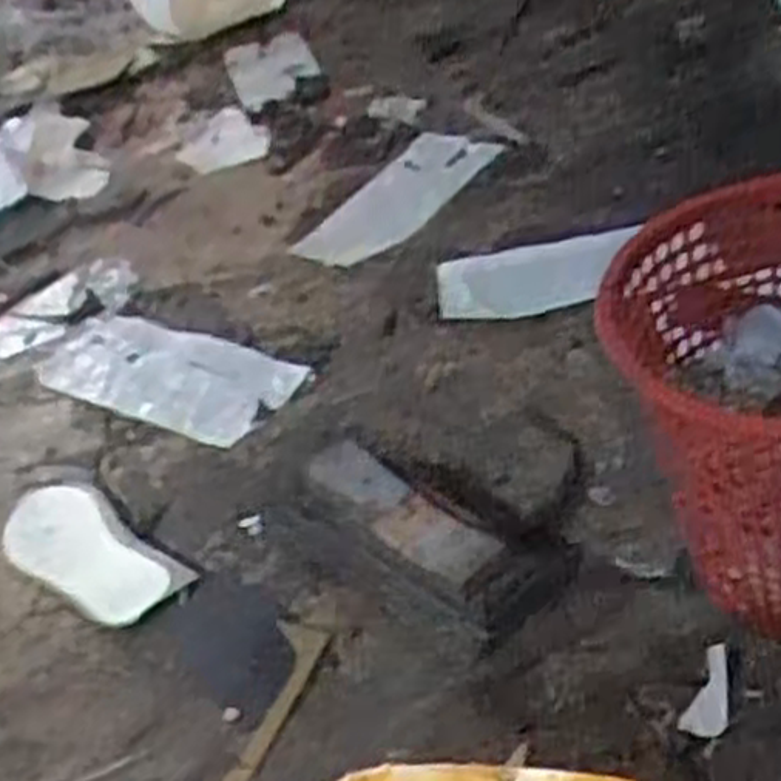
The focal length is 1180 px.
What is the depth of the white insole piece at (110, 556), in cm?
100.8
